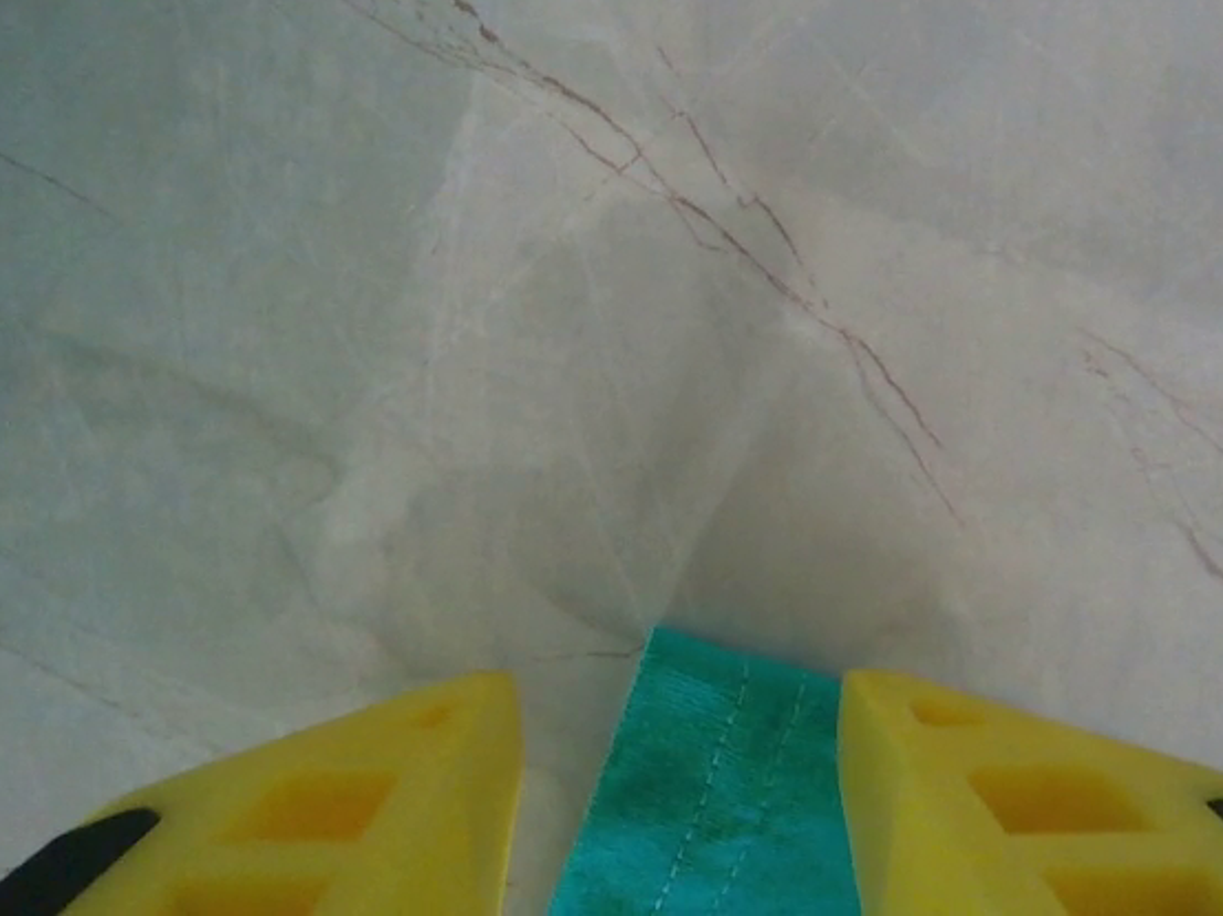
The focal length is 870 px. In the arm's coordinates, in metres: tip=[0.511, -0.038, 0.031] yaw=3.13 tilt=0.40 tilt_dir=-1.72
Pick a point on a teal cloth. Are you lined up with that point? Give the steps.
Teal cloth: pixel (716, 806)
Spot straight below the gripper: (675, 695)
Error right in the image ≈ 0.004 m
Error up in the image ≈ -0.014 m
Image right, in the arm's axes = (cos(yaw), sin(yaw)) = (cos(3.13), sin(3.13)) = (-1.000, 0.012)
Image up, in the arm's axes = (-sin(yaw), cos(yaw)) = (-0.012, -1.000)
Move = error right × image right + error up × image up = 0.004 × (-1.000, 0.012) + (-0.014) × (-0.012, -1.000) = (-0.004, 0.014) m
Target = tip + move = (0.511, -0.038) + (-0.004, 0.014) = (0.507, -0.024) m
Distance to move = √((-0.004)² + 0.014²) = 0.015 m
Lined up (within 0.02 m)? 0.015 < 0.02, so yes
